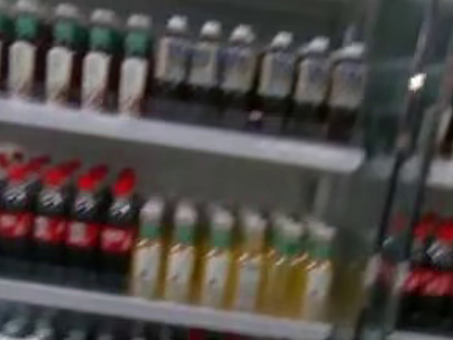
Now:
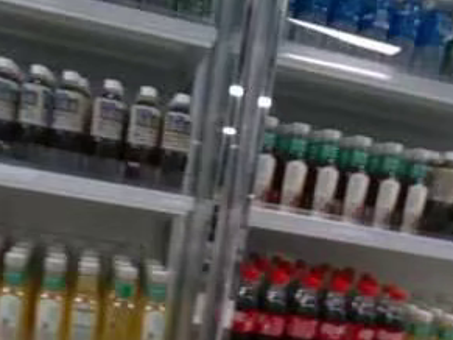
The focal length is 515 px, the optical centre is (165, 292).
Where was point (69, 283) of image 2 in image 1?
[234, 241]
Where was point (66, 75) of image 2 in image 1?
[237, 31]
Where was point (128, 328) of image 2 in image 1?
[287, 285]
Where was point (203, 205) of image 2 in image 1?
[371, 161]
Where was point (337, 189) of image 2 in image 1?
out of view
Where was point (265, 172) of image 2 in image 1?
[438, 124]
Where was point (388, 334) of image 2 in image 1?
out of view
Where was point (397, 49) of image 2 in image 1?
out of view
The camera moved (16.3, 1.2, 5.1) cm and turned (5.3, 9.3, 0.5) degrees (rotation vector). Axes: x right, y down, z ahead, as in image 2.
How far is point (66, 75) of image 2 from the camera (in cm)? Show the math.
In image 1: (237, 31)
Lens distortion: small
With the camera's turn undone = (237, 31) rotated by (-5.3, -9.3, -0.5) degrees = (150, 90)
Disparity in x = 150 - 66 = 84 px
Pixels from centre = 150 - 165 = -15 px
Depth = (focal length * move right - pixels from centre * move ahead) / disparity = (515 * 16.3 - (-15) * 5.1) / 84 = (8394.5 - (-76.5)) / 84 = 8471 / 84 = 100.8 cm
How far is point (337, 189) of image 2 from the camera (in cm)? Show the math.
In image 1: out of view, so can't triangulate
Estimated depth ≈ 115.1 cm
